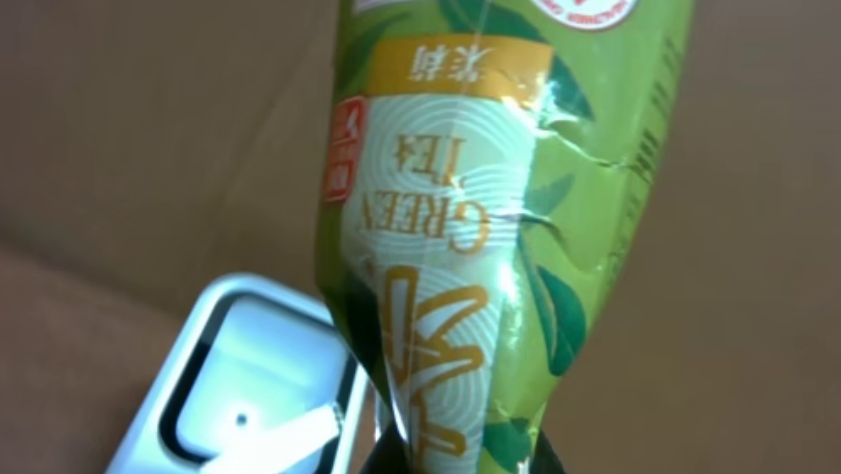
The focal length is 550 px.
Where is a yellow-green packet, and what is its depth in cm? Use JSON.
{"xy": [510, 48], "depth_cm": 7.3}
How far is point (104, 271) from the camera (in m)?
0.322
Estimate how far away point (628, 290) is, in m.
0.361
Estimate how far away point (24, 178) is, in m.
0.298
